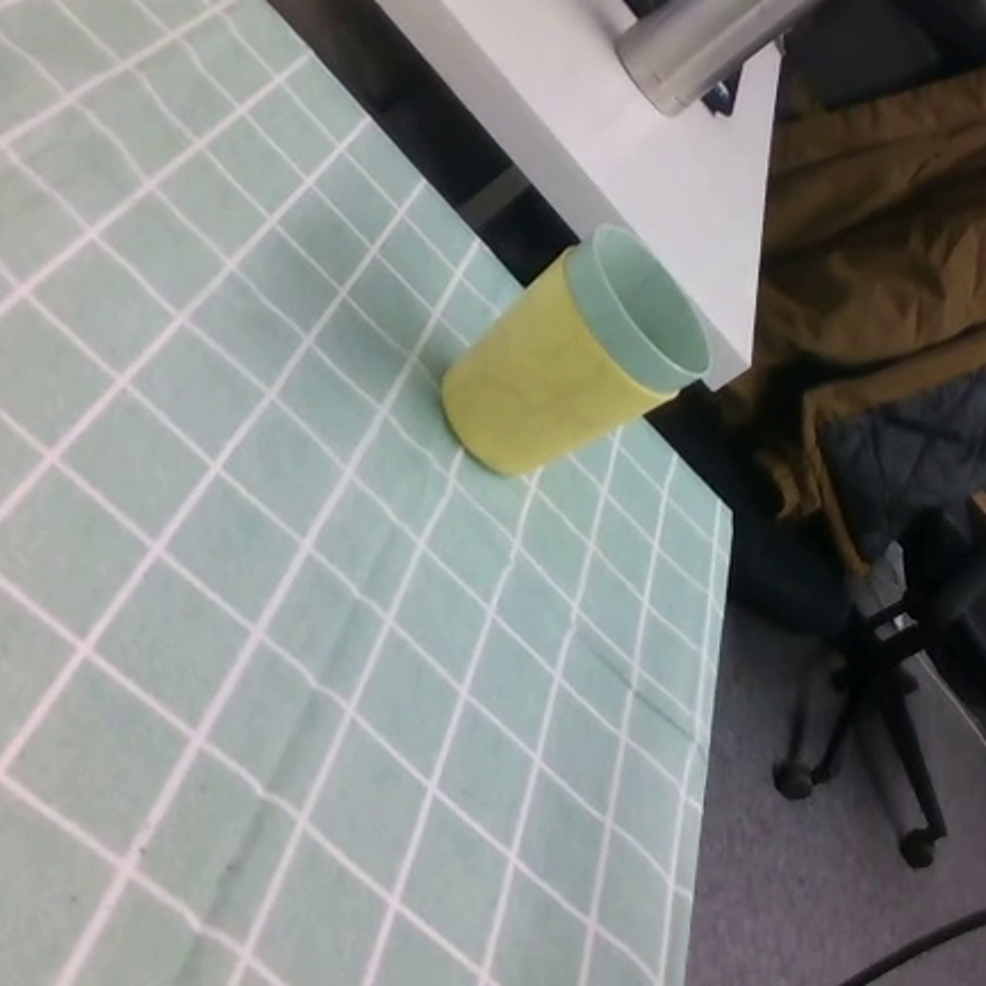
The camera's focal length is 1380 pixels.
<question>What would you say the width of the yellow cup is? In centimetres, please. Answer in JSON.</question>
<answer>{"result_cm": 6.9}</answer>
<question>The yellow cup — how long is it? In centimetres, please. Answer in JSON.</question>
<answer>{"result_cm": 11.7}</answer>
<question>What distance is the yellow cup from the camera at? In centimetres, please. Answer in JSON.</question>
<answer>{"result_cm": 55.1}</answer>
